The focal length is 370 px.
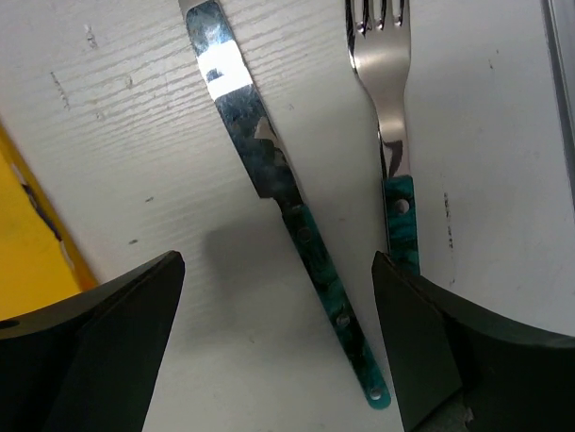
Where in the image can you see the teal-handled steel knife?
[264,168]

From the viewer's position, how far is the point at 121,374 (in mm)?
97

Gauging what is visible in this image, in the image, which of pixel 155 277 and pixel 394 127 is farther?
pixel 394 127

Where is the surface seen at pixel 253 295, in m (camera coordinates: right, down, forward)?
(-0.016, 0.038, 0.176)

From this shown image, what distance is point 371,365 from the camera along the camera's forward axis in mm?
184

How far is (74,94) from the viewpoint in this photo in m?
0.150

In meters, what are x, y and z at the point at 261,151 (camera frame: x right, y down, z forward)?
(-0.011, -0.027, 0.155)

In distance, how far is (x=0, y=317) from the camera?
179 millimetres

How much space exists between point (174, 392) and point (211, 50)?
168 mm

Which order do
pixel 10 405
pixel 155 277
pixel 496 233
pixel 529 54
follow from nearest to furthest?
pixel 10 405, pixel 155 277, pixel 529 54, pixel 496 233

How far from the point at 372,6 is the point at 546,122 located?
3.41 inches

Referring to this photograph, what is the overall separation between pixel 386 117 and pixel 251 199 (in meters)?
0.066

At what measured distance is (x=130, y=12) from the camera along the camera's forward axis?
141 millimetres

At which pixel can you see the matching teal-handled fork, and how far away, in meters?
(391, 130), 0.150 meters

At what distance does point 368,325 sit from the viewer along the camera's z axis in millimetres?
180

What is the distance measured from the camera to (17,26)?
0.142 metres

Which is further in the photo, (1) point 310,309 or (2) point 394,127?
(1) point 310,309

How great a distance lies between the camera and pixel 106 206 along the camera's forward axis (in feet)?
0.535

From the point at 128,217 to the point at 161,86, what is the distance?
5.9 centimetres
